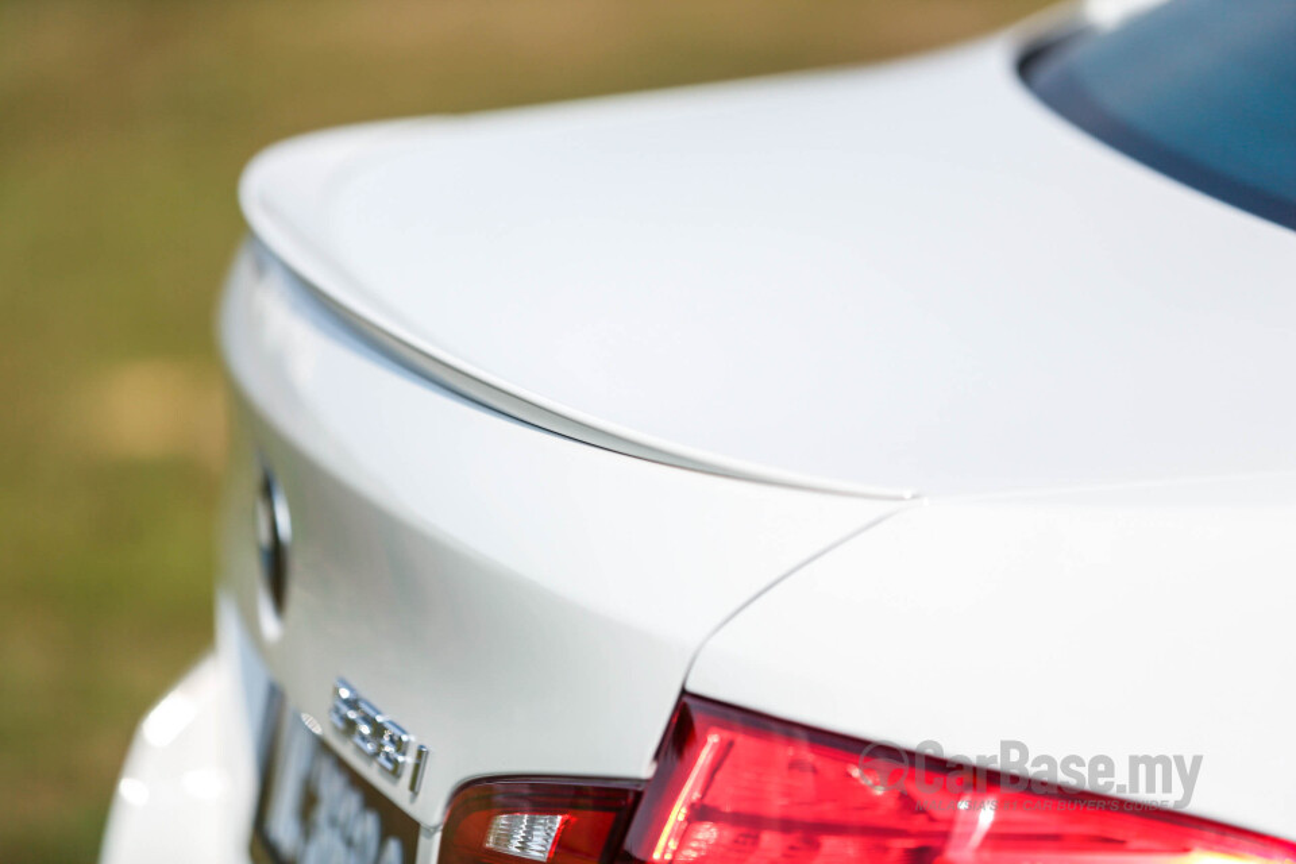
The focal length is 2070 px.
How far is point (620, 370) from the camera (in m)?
1.004
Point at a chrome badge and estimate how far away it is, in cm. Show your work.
Position in the image: (375, 735)
Endpoints: (334, 694), (421, 779)
Size in the image = sqrt((421 - 334)**2 + (779 - 694)**2) = 122 px
Actual size ~ 6.2 cm
Distance from the camera = focal length * actual size / size in the image = 2070 * 6.2 / 122 = 105.2 cm
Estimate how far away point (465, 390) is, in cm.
101.8
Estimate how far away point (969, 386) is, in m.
0.975
